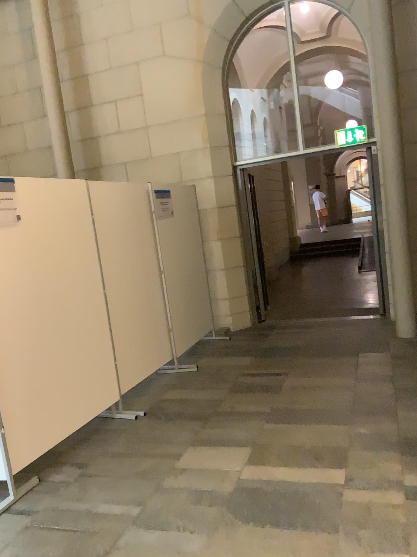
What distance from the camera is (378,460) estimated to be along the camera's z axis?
2866mm

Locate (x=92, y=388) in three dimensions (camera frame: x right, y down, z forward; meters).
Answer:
(-0.89, 0.83, 3.79)

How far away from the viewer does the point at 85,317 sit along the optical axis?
12.3ft

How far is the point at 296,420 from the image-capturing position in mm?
3538

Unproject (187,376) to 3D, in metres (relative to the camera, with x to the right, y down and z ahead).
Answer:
(-0.20, 0.96, 4.86)

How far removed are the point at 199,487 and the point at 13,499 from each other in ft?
3.67

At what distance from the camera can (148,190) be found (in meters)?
4.77

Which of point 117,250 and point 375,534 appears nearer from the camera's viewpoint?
point 375,534

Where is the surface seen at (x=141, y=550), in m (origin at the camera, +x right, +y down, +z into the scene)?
(-0.32, 1.28, 2.33)

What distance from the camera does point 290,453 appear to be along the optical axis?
3076mm

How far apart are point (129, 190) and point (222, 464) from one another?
2566 mm

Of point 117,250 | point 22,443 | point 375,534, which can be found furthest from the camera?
point 117,250

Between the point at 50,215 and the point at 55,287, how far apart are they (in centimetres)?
50

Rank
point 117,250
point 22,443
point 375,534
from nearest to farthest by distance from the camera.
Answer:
point 375,534 < point 22,443 < point 117,250

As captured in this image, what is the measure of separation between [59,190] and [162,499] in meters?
2.20

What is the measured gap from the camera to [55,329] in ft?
11.2

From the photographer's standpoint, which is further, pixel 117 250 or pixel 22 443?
pixel 117 250

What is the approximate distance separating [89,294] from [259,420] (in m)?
1.59

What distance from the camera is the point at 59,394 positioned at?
3425 mm

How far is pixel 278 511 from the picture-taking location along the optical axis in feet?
8.19

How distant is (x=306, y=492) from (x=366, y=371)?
1.95 meters

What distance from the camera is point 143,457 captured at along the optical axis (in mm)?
3273
